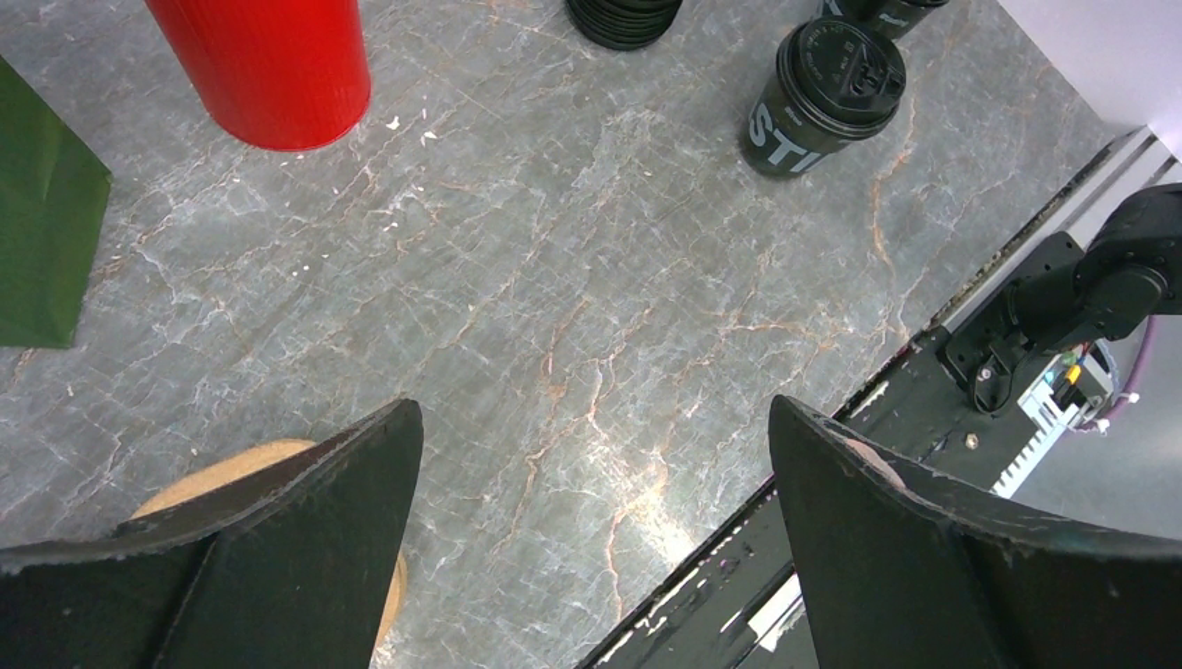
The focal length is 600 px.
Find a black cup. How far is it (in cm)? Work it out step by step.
Pixel: (827, 105)
Edge pixels: (769, 80), (883, 129)
Size in pixels = sqrt((883 - 769)^2 + (129 - 80)^2) = 124 px
Actual size ≈ 8.1 cm
Depth = focal length * actual size / size in pixels = 600 * 8.1 / 124 = 39.2 cm
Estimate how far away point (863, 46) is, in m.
0.400
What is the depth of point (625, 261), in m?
0.429
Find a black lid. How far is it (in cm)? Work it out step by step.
Pixel: (848, 62)
Edge pixels: (795, 40), (900, 101)
Size in pixels = sqrt((900 - 795)^2 + (101 - 40)^2) = 121 px
Actual size ≈ 8.0 cm
Depth = focal length * actual size / size in pixels = 600 * 8.0 / 121 = 39.7 cm
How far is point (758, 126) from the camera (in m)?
0.441
